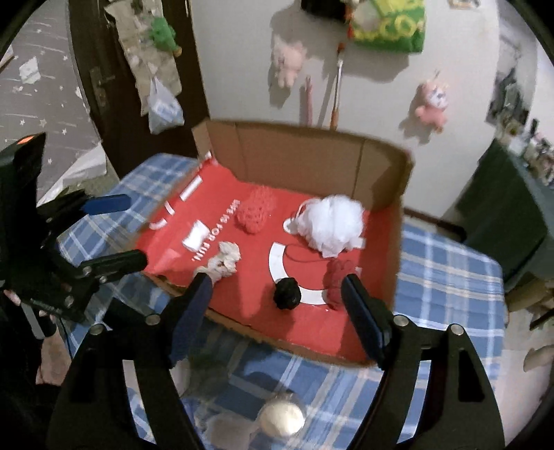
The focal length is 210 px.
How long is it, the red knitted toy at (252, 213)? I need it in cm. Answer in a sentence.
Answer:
The longest visible dimension of the red knitted toy at (252, 213) is 7.5 cm.
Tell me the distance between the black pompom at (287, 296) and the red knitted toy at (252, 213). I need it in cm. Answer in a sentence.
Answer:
The estimated distance from the red knitted toy at (252, 213) to the black pompom at (287, 296) is 12.8 cm.
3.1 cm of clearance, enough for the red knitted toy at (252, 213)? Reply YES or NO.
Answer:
NO.
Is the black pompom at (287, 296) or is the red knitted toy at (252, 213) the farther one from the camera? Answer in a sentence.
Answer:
Of the black pompom at (287, 296) and the red knitted toy at (252, 213), the more distant from the viewpoint is the red knitted toy.
